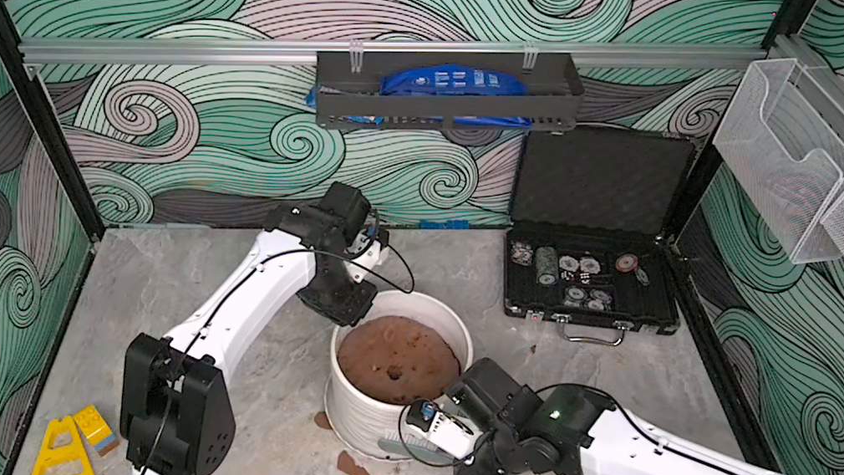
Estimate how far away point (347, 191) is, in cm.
74.9
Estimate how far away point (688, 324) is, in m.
1.102
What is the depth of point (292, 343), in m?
1.053
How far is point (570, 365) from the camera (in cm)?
104.0
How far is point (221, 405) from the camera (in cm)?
54.5
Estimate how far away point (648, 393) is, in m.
0.997
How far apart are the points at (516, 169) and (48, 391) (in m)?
0.908
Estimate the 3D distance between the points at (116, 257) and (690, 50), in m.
1.081
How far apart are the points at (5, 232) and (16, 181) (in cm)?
9.0
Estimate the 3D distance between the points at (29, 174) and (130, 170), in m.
0.181
